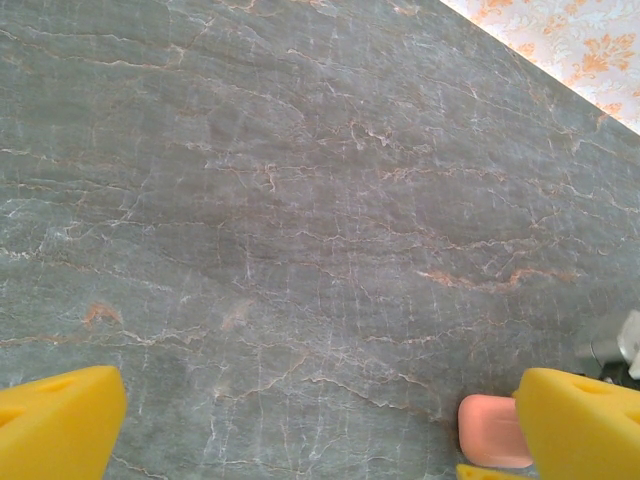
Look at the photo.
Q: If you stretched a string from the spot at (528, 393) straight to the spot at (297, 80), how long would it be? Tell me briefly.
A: About 29.3 cm apart.
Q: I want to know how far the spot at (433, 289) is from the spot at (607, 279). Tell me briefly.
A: Roughly 20.8 cm.
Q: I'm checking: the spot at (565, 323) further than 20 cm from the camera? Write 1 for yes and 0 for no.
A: 1
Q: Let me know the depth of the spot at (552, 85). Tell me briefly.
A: Around 45.5 cm.
